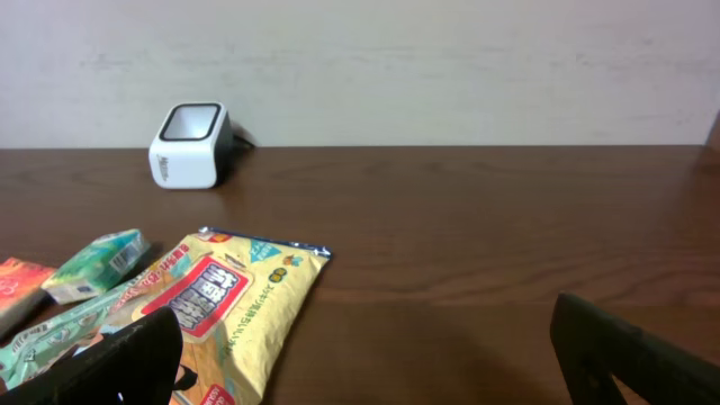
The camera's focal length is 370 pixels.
lateral correction for the teal packet located at (91,273) (inches; count left as positive): +8.8
fingertips to the teal packet located at (91,273) along approach axis (inches): 7.0
